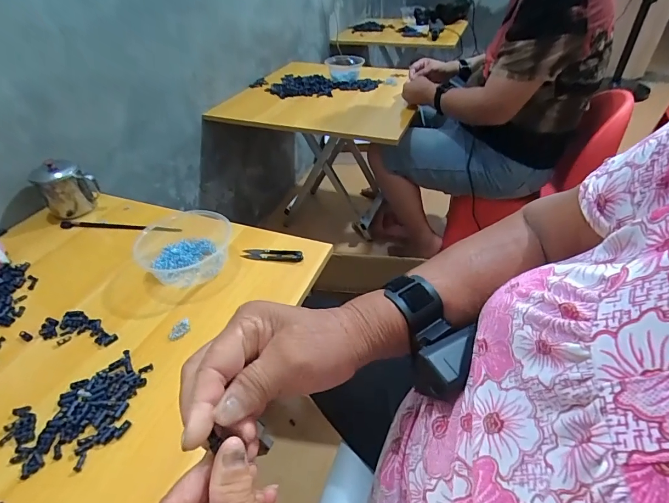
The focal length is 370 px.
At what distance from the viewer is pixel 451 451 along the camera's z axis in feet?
0.773

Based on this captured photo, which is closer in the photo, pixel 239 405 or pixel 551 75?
pixel 239 405

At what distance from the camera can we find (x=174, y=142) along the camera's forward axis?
3.434 feet

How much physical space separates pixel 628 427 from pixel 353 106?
109.3cm

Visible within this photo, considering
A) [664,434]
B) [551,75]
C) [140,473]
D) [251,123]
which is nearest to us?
[664,434]

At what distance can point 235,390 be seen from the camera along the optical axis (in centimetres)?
22.5

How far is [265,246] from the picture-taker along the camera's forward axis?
62.4 centimetres

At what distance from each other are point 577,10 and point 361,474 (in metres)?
0.912

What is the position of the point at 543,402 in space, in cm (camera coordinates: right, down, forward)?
(10.9, 7.9, 19.5)

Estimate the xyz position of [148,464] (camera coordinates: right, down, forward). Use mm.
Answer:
(-187, 215, 377)

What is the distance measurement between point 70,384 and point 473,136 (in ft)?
3.087

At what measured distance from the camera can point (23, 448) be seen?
391mm

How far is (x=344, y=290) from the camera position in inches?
41.65

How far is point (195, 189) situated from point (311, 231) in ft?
1.729

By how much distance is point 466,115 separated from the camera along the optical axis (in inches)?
35.49

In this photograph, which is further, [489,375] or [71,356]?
[71,356]

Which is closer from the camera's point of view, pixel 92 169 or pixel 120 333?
pixel 120 333

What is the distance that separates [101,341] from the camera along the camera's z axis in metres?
0.495

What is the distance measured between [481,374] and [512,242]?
13.3 centimetres

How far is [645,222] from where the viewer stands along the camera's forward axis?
19.8cm

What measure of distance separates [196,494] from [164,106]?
106.5 cm

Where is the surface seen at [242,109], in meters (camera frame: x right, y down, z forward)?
(-0.265, -0.408, 1.073)

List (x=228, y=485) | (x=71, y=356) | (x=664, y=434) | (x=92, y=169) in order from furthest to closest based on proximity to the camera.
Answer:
(x=92, y=169) > (x=71, y=356) > (x=228, y=485) > (x=664, y=434)
